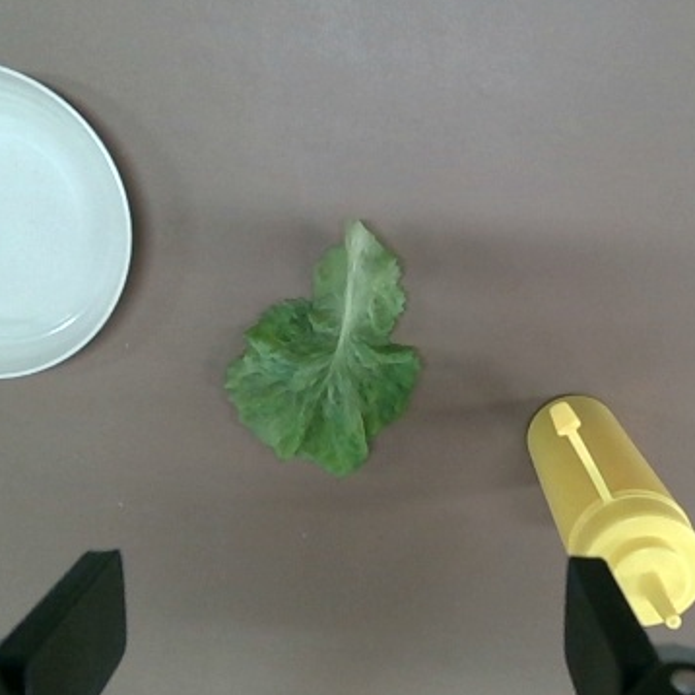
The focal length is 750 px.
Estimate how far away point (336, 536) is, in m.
0.535
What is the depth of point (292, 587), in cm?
54.4
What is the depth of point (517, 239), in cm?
48.5
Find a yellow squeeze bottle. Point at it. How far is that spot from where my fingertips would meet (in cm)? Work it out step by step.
Where the fingertips would meet: pixel (353, 573), depth: about 16.4 cm
Yellow squeeze bottle: pixel (616, 501), depth: about 36.7 cm
Forward = object depth - fingertip depth = 36.7 - 16.4 = 20.3 cm
Right of the fingertips: about 11.5 cm
Down from the fingertips: about 3.9 cm
Straight-line distance = sqrt(forward^2 + right^2 + down^2) = sqrt(20.3^2 + 11.5^2 + 3.9^2) = 23.7 cm
